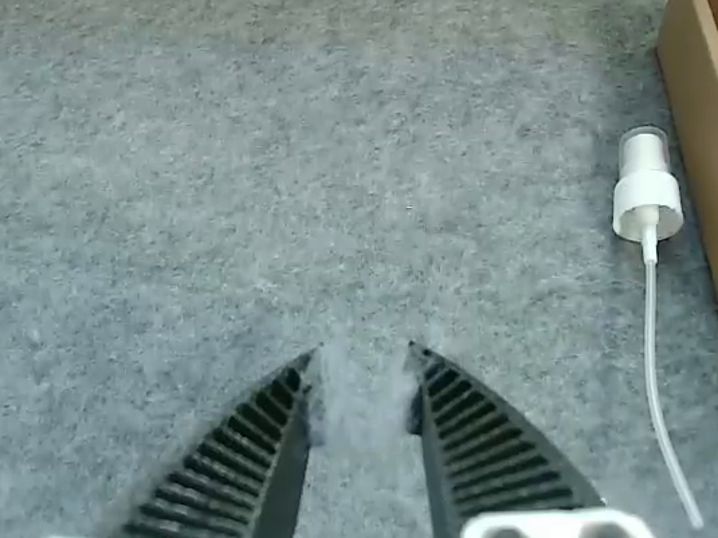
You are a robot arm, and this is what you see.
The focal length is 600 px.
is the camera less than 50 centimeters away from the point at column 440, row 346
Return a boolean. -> true
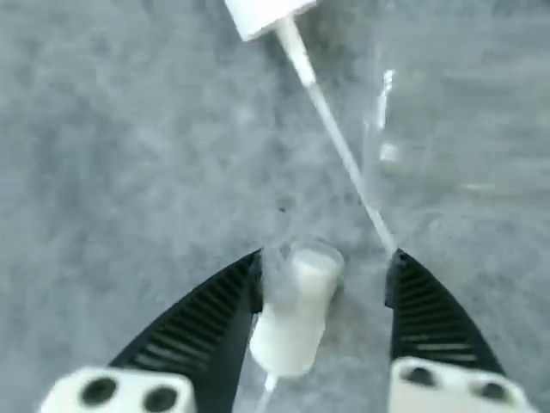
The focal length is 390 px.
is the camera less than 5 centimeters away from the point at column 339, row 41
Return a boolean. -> false
